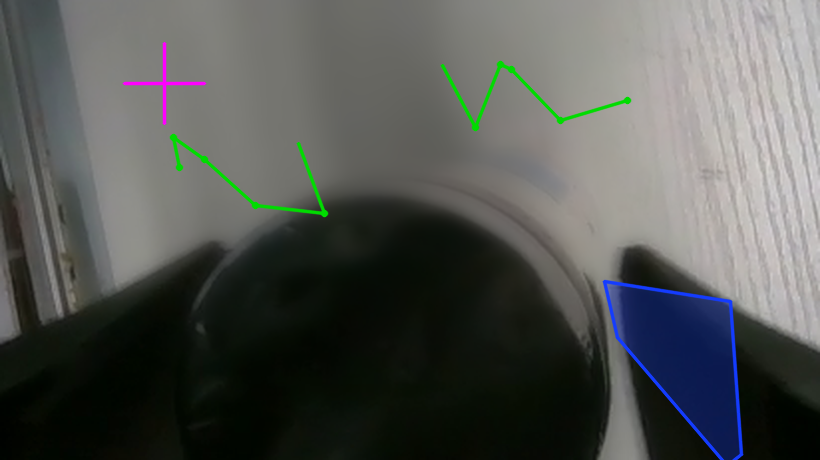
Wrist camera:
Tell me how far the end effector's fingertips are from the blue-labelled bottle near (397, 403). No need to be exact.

Right now, the blue-labelled bottle near (397, 403) is 2 inches from the gripper tips.

